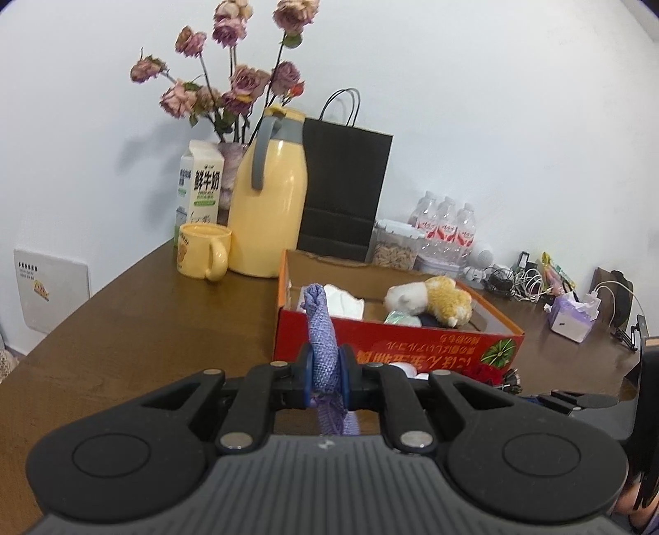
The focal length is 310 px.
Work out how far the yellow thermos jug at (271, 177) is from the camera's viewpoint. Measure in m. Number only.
0.499
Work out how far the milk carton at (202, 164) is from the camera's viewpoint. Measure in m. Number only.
0.547
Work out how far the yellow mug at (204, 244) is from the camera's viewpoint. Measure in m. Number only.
0.471
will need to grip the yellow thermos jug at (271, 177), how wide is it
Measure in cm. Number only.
13.2
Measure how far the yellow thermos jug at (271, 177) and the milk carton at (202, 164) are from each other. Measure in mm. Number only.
168
